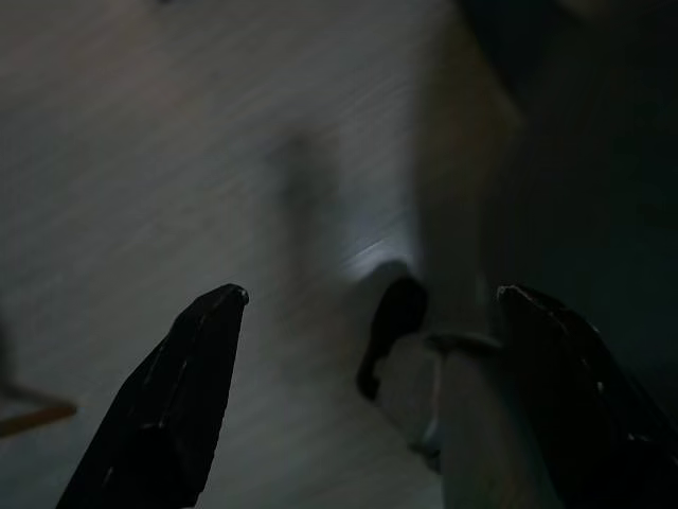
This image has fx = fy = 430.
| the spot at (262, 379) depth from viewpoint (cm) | 66 |
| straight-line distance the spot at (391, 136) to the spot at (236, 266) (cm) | 31 |
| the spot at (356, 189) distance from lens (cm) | 65 |
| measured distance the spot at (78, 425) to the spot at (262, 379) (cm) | 31 |
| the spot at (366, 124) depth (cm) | 65 |
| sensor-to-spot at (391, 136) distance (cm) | 65 |
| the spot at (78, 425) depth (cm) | 68 |
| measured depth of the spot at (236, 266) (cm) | 66 |
